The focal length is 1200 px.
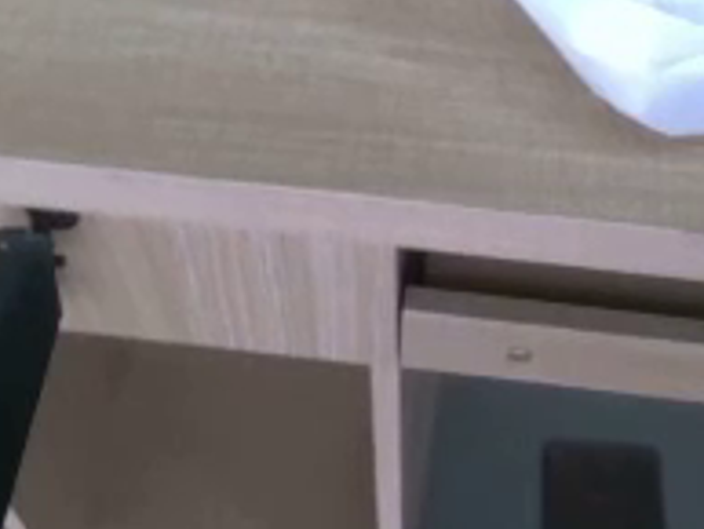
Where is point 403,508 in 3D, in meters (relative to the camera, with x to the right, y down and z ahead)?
(0.032, 0.148, 0.716)

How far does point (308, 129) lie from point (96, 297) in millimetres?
142

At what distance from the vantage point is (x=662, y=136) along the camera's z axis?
0.44 metres

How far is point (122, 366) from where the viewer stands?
39.86 inches

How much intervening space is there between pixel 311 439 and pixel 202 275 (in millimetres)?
513

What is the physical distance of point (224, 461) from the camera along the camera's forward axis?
3.245 feet

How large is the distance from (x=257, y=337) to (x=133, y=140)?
5.26 inches

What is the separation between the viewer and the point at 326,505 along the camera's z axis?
96.6cm

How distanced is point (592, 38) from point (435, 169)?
0.07m

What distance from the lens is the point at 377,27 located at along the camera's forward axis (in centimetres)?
47.7

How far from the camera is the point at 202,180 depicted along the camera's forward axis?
435 mm

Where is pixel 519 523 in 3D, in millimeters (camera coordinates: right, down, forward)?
(156, 239, 1083)

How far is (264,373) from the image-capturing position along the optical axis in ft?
3.42

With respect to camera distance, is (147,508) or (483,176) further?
(147,508)

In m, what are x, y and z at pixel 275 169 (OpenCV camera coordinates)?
(-0.026, -0.033, 0.435)

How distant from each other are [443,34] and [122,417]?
0.62 metres

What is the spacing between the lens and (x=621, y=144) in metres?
0.44

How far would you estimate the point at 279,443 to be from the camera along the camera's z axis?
39.31 inches

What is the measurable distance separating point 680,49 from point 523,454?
75.2 centimetres
